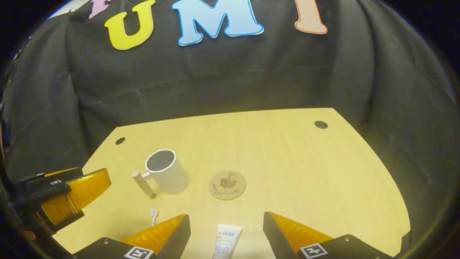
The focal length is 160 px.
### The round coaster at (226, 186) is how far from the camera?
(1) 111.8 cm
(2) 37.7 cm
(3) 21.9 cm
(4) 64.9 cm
2

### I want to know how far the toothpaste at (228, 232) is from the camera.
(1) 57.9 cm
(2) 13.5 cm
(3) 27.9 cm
3

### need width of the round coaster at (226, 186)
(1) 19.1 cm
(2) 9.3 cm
2

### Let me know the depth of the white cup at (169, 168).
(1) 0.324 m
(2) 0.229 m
1

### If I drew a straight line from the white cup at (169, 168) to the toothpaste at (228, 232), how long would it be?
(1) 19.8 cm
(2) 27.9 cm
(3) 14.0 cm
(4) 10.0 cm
1

